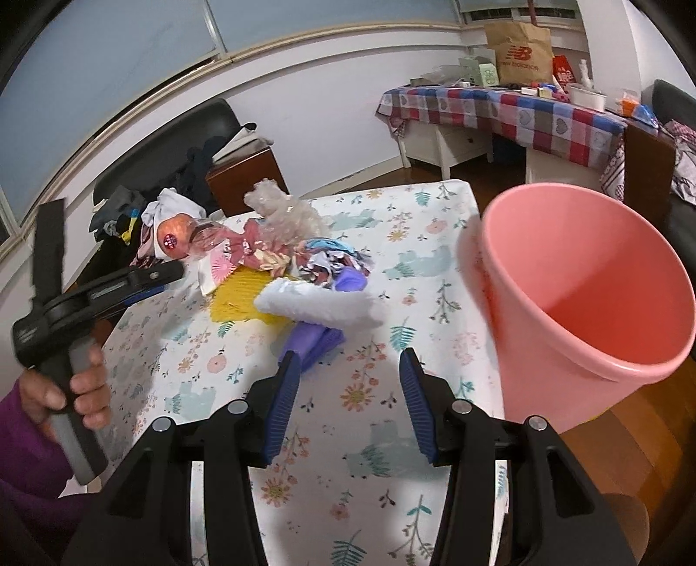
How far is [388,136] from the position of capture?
1.466 meters

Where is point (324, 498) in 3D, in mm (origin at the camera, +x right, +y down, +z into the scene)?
(-14, 122, 119)

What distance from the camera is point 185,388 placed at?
20.5 centimetres

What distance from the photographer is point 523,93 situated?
65.6 cm

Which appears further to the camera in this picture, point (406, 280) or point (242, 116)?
point (242, 116)

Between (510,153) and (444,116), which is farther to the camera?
(510,153)

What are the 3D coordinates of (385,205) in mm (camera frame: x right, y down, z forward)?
(44, -100, 316)

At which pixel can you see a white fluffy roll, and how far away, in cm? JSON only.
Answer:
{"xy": [322, 304], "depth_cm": 17.8}

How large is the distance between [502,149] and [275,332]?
172.2cm

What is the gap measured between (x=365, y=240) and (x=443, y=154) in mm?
1249

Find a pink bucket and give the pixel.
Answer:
(587, 304)

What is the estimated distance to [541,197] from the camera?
8.36 inches

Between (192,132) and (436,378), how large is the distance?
1.253 metres

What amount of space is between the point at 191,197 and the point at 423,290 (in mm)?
813

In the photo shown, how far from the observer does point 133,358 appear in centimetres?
25.5

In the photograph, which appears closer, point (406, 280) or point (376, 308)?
point (376, 308)

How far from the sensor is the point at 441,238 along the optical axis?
24.7 centimetres

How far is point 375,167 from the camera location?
60.96 inches

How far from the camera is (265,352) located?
8.46 inches
